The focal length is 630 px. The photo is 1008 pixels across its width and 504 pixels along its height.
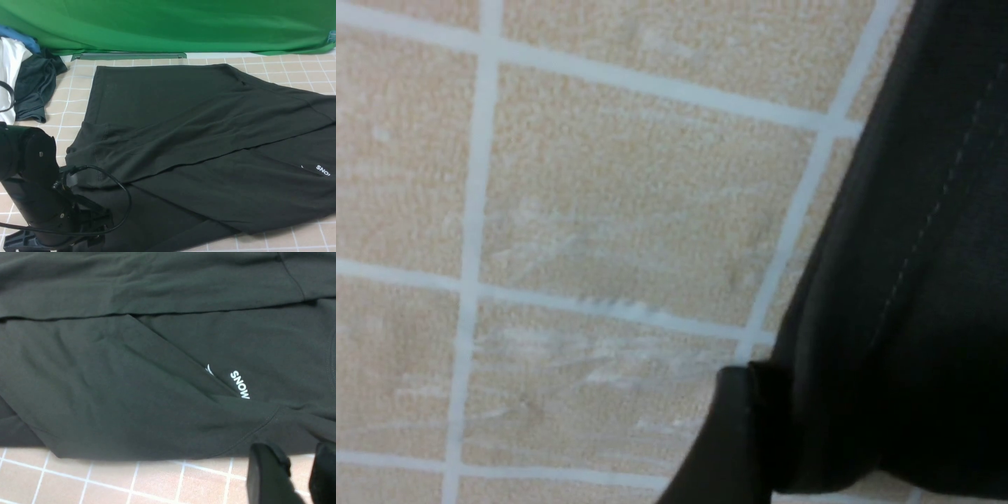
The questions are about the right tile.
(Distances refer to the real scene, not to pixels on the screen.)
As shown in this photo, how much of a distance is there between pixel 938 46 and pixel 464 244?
0.074 meters

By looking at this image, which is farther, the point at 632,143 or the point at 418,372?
the point at 418,372

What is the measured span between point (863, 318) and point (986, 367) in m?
0.027

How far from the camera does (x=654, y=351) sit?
11.2 centimetres

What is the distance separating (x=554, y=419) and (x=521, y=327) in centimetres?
2.3

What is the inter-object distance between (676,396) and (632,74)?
0.061 m

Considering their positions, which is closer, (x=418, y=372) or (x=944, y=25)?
(x=944, y=25)

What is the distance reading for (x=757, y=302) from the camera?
0.351ft

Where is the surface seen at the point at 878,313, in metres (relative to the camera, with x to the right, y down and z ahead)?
(0.034, 0.010, 0.103)

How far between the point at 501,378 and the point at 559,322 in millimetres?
17

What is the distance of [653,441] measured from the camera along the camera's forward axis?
125 mm

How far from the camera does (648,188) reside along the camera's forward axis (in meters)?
0.095

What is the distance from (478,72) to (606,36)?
0.018 m

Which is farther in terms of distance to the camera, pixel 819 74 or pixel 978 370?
pixel 978 370

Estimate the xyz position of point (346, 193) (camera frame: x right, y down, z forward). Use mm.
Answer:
(-47, -8, 94)

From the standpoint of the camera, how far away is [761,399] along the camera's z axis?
10.0 centimetres

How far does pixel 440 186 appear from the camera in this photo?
0.093 m

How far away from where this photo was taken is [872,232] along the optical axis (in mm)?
96

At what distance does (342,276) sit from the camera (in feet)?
0.334

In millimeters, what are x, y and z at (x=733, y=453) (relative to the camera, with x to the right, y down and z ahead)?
(9, 28, 87)

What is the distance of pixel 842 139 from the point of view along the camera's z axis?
91 millimetres
